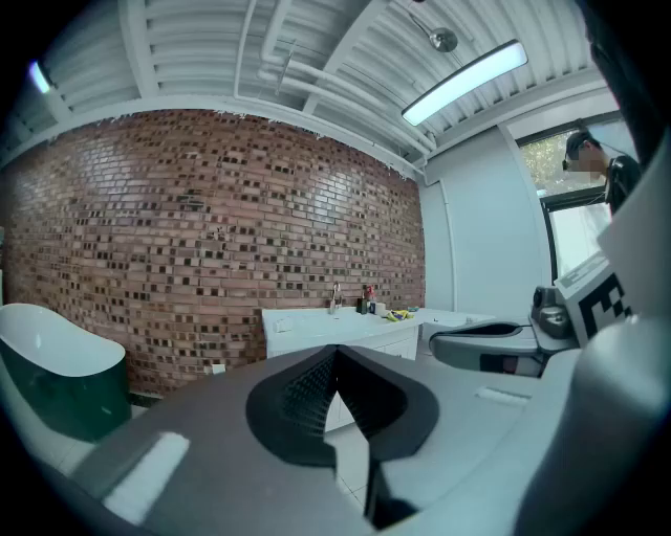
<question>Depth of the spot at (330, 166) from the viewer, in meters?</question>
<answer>Approx. 1.360 m.</answer>
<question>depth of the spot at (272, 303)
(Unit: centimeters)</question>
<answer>Approx. 104.3 cm.</answer>
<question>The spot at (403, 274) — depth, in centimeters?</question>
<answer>Approx. 169.9 cm.</answer>
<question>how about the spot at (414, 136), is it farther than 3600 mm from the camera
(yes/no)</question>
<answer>No.</answer>
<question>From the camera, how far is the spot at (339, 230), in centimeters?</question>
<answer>Approx. 134.0 cm.</answer>
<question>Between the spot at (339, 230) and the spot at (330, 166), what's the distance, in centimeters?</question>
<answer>Approx. 65.0 cm.</answer>
